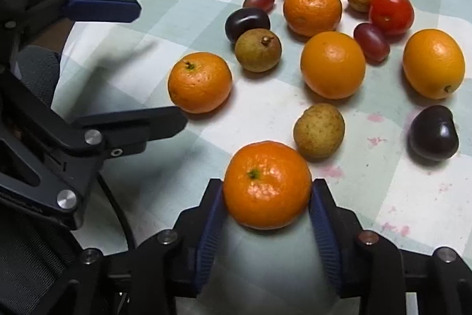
Toward the large orange located at (266, 179), does the tangerine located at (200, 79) need to move up or down in the image?
Answer: down
Does the tangerine exceed the width that fits between gripper fingers opened to 2 centimetres? Answer yes or no.
Answer: yes
Does the large orange located at (266, 179) measure under 2 centimetres across? Answer yes or no.
Answer: no
